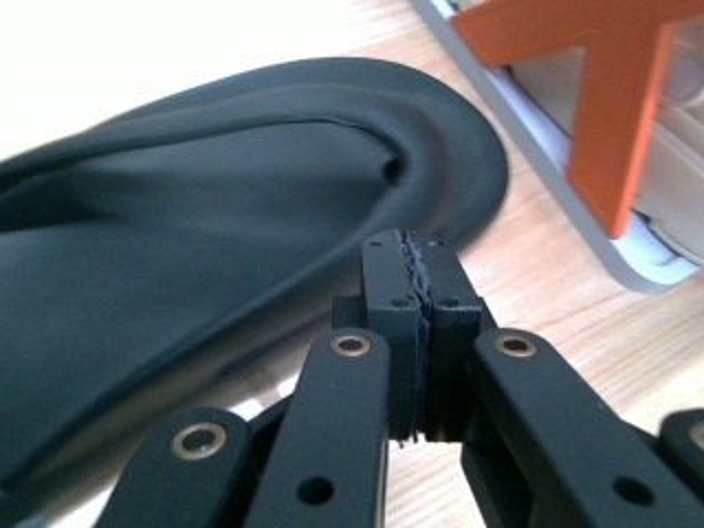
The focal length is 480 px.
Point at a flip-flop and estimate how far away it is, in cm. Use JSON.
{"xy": [128, 256], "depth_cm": 17.0}
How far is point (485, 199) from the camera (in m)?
0.204
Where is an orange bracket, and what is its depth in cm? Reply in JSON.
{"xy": [511, 29], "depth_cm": 22.4}
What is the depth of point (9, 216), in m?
0.163
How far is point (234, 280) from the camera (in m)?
0.175
